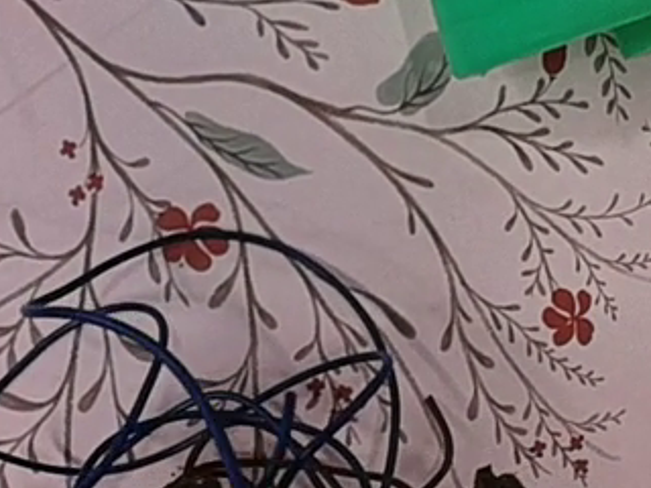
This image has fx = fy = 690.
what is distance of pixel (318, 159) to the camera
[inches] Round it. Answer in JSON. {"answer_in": 6}
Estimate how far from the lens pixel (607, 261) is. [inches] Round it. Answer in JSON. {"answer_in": 6}
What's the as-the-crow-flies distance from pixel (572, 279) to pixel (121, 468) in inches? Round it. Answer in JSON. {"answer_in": 4}
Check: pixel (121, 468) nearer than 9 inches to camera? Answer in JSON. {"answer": true}
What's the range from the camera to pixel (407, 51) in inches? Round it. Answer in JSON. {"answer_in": 6}
